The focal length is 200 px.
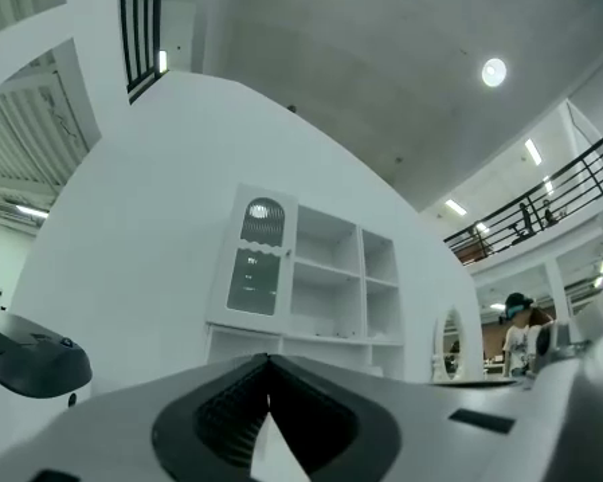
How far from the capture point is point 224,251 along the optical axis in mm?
747

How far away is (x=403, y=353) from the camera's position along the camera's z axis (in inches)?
36.84

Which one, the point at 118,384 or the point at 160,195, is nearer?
the point at 118,384

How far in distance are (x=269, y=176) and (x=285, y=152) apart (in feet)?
1.197

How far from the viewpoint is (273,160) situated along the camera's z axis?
4.926 feet

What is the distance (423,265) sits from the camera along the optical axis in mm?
1734

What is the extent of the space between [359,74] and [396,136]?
53.50 inches

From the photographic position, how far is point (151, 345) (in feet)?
2.188

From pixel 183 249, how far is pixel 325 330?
34.32 inches

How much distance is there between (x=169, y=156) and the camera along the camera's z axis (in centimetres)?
114.8

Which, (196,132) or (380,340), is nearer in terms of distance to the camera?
(380,340)

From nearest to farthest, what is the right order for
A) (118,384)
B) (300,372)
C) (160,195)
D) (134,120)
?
(300,372) < (118,384) < (160,195) < (134,120)

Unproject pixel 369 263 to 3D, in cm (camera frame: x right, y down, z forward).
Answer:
(44.7, 14.5, 131.0)

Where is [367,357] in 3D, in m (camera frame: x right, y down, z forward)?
(0.404, 0.676, 1.082)

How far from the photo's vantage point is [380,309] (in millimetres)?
1136

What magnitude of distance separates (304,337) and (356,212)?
44.59 inches

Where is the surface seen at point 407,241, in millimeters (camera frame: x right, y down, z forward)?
(958, -6, 1776)

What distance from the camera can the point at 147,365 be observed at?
0.621 meters

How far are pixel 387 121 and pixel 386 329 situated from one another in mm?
3747

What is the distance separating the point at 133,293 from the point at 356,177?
1.917m

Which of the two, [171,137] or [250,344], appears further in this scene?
[171,137]

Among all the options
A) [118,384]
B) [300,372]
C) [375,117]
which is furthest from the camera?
[375,117]

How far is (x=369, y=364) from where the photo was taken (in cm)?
106.8
